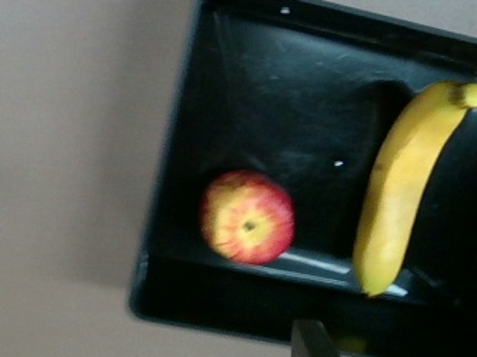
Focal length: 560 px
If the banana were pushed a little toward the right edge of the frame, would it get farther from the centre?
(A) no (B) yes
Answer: (B) yes
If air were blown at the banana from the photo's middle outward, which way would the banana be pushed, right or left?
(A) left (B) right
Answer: (B) right
